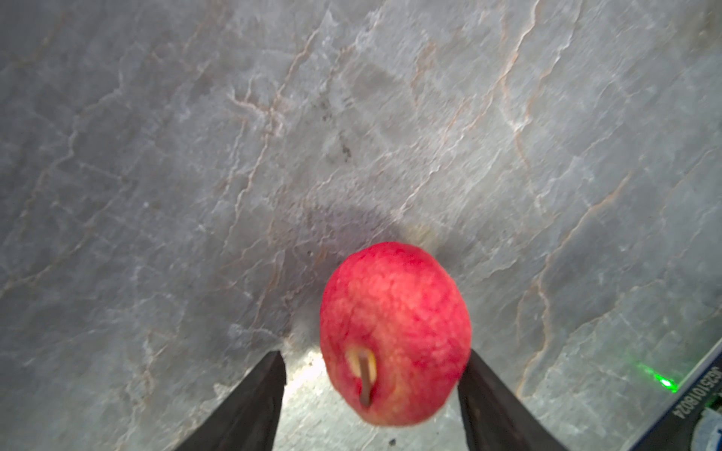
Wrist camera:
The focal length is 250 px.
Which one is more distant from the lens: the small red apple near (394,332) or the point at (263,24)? The point at (263,24)
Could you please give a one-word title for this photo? Apple
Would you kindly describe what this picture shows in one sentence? A red, apple-like fruit with a short stem sits between two dark gripper fingers over a grey, marble-like surface with pale and brownish veins, with a green light glowing near the edge of a device on the right.
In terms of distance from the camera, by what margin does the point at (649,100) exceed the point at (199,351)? 3.4 centimetres
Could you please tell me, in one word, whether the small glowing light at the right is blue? Green
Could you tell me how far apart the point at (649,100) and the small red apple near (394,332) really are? 18.6 centimetres
